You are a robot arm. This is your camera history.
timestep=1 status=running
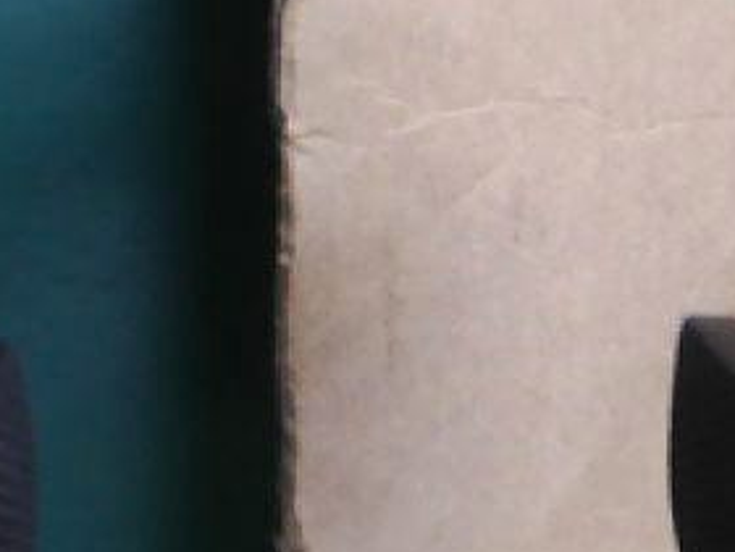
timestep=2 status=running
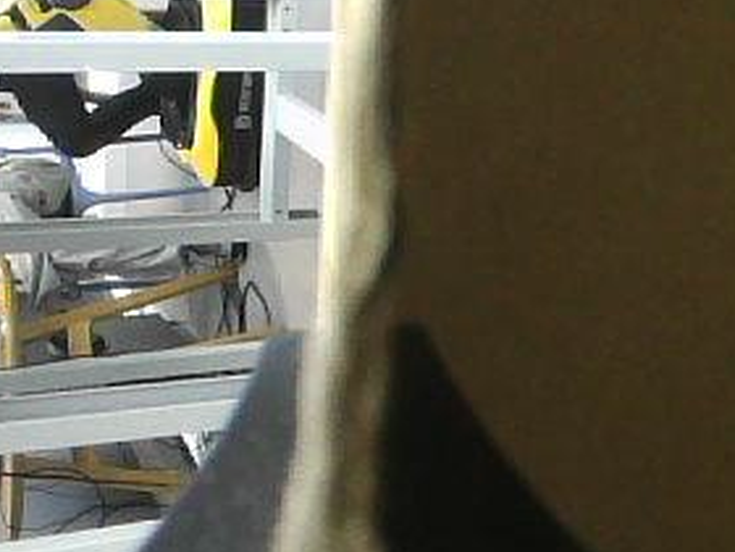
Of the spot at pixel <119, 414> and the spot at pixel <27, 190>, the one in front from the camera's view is the spot at pixel <119, 414>.
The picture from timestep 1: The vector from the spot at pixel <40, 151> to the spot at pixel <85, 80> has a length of 1.0 cm.
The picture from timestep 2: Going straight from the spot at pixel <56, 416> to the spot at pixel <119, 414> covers 7.8 cm.
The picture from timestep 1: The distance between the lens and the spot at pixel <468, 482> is 16.5 cm.
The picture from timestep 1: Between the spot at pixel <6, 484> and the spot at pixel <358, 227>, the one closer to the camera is the spot at pixel <6, 484>.
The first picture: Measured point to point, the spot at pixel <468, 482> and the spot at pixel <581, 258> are 3.2 cm apart.
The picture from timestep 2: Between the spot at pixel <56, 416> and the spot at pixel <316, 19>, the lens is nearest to the spot at pixel <56, 416>.
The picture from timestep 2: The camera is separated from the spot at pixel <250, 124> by 329.7 cm.
